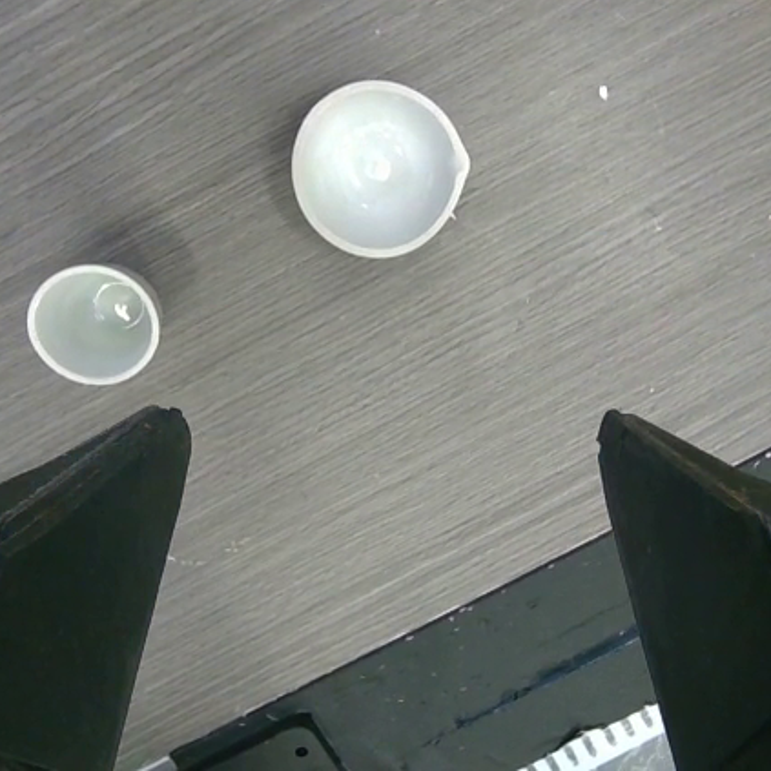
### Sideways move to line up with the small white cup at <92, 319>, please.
I'd say 0.117 metres to the left.

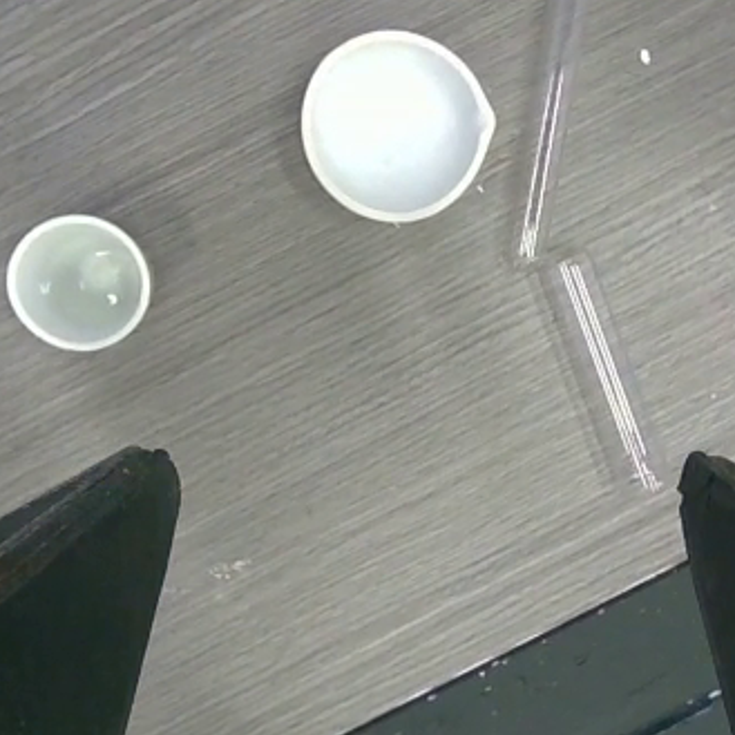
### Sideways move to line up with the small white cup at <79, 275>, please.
I'd say 0.124 metres to the left.

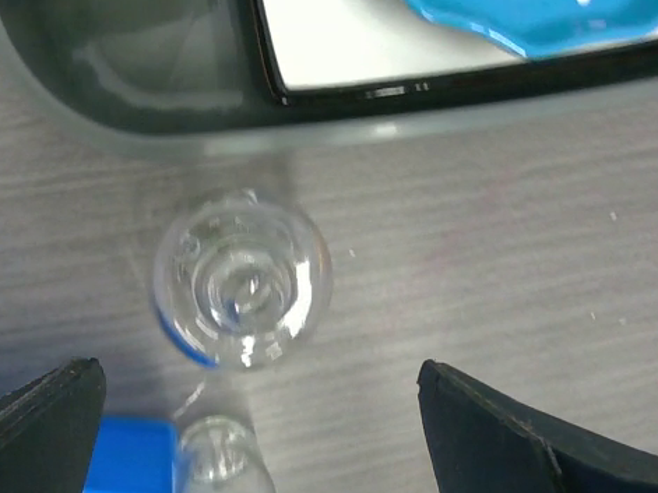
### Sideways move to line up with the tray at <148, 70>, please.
I'd say 0.051 metres to the left.

